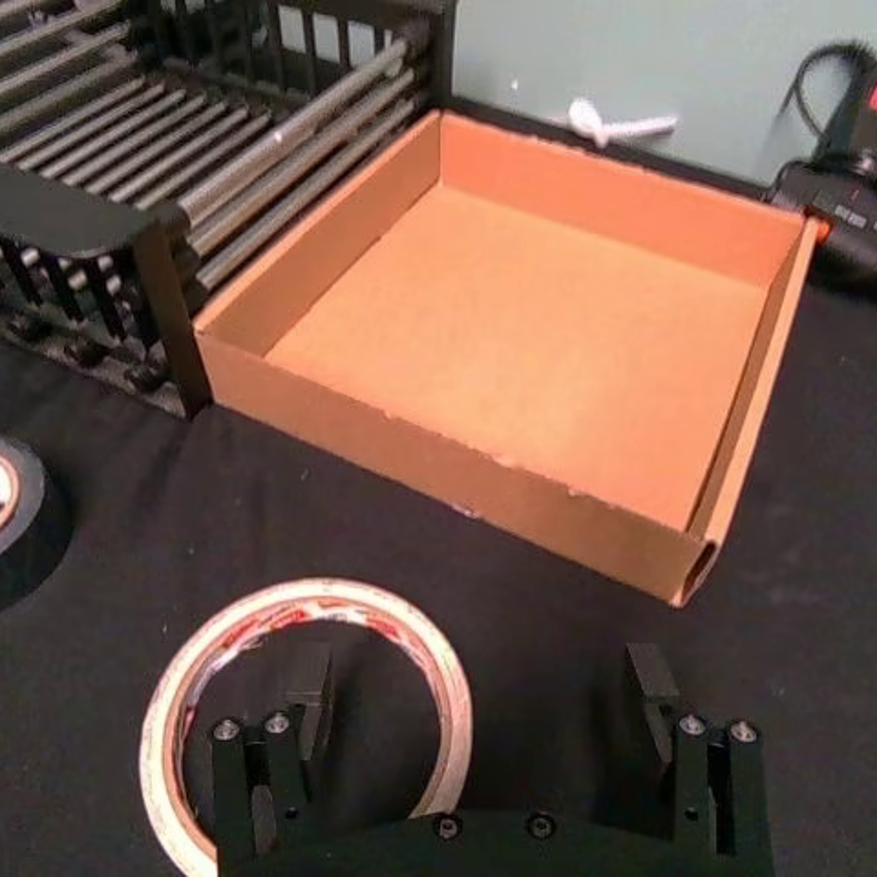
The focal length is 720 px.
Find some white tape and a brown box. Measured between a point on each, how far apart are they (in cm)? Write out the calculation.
White tape: at (300, 602), depth ~ 23.1 cm
Brown box: at (528, 327), depth ~ 33.1 cm
Offset in the image plane ~ 13.4 cm
Depth offset = 33.1 - 23.1 = 10.0 cm
Distance = sqrt(offset in the image plane**2 + depth offset**2) = sqrt(13.4**2 + 10.0**2) = 16.7 cm
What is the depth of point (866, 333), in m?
0.339
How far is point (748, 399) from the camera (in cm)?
26.4
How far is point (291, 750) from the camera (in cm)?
15.0
